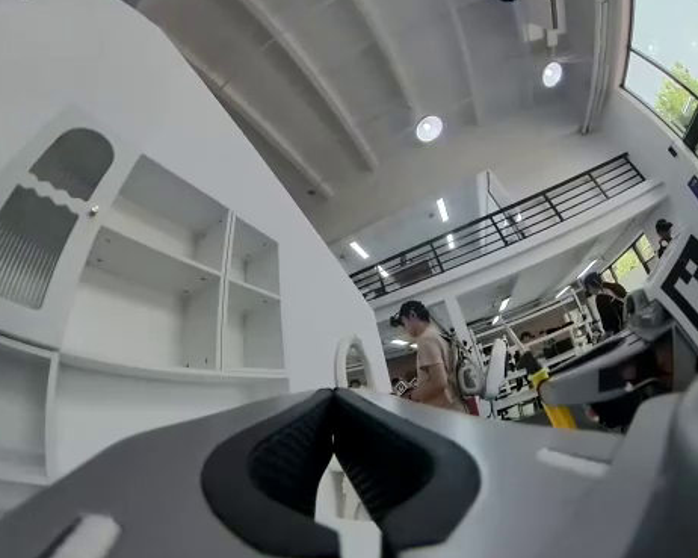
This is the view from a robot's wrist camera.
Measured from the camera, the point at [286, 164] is 5.10 m away.
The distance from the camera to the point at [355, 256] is 6.17 m.
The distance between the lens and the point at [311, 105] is 4.17 m.
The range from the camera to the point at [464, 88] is 4.19 m.
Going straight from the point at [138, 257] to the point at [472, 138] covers 7.27 m.
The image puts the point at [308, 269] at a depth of 1.77 m.
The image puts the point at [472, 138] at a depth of 5.28 m.
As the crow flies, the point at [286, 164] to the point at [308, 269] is 4.47 m.
